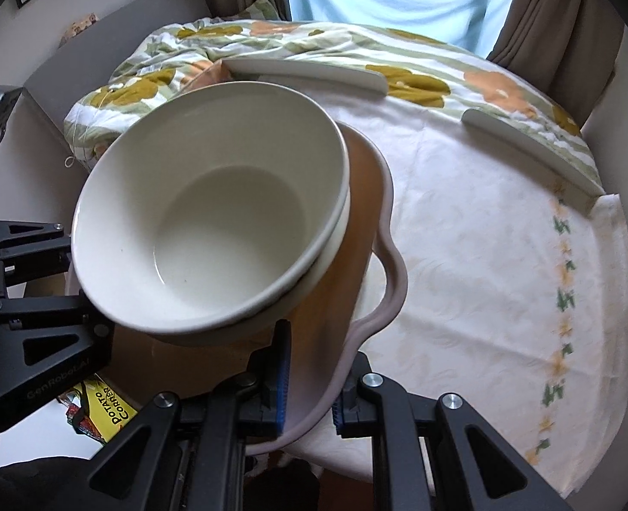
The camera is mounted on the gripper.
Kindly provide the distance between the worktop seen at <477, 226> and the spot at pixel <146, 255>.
My estimate is 25.7 cm.
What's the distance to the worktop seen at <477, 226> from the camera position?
About 21.1 cm from the camera.
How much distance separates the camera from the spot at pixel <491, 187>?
22.9 cm or so.
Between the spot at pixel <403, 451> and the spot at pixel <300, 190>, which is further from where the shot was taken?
Probably the spot at pixel <300, 190>.
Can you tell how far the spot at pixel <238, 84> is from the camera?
Its depth is about 11.1 cm.
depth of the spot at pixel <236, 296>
The depth is 10.5 cm.
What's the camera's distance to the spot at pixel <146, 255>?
11.5 cm or so.
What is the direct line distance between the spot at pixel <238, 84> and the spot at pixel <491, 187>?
roughly 25.7 cm
